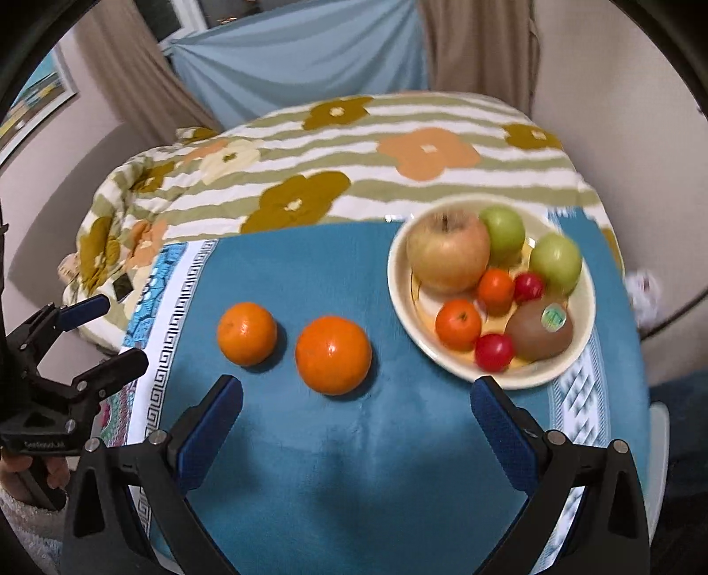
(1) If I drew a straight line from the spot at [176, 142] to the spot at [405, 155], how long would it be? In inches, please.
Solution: about 58.2 inches
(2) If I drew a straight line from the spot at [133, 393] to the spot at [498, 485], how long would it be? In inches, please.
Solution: about 16.2 inches
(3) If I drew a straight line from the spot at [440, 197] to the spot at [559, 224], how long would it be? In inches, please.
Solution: about 14.2 inches
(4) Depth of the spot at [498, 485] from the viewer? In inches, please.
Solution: about 6.1 inches
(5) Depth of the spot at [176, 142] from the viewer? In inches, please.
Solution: about 46.8 inches
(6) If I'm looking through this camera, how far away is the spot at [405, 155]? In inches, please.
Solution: about 26.1 inches
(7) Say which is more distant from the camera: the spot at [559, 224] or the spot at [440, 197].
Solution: the spot at [440, 197]
